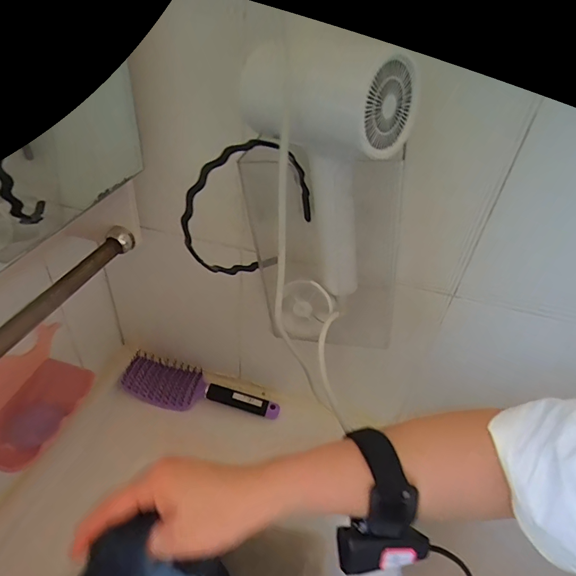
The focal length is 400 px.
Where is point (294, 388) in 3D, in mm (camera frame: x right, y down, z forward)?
(10, 157, 631)

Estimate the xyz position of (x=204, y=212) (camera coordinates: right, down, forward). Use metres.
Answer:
(-0.100, -0.091, 0.484)

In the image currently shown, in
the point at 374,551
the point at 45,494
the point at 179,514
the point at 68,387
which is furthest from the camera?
the point at 45,494

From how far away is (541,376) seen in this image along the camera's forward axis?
1.649ft

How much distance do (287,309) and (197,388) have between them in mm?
280

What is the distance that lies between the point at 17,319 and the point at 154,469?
6.92 inches

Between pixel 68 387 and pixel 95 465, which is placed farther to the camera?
pixel 95 465

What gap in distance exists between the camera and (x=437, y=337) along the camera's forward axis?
520mm

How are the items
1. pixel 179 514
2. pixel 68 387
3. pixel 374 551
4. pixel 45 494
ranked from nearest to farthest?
pixel 179 514
pixel 374 551
pixel 68 387
pixel 45 494

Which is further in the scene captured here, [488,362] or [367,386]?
[367,386]

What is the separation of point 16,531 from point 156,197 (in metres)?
0.486

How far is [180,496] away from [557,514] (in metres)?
0.250

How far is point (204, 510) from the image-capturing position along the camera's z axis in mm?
284

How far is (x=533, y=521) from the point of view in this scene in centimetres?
27.9

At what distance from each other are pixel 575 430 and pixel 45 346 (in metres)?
0.537

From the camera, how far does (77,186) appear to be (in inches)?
19.89

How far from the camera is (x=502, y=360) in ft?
1.665

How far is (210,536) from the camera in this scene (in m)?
0.283

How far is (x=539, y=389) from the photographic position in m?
0.515

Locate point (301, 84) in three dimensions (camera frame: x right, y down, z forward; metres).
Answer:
(0.010, -0.153, 0.303)

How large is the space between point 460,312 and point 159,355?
0.460 meters

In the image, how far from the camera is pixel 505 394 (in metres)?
0.539

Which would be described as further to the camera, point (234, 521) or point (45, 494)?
point (45, 494)
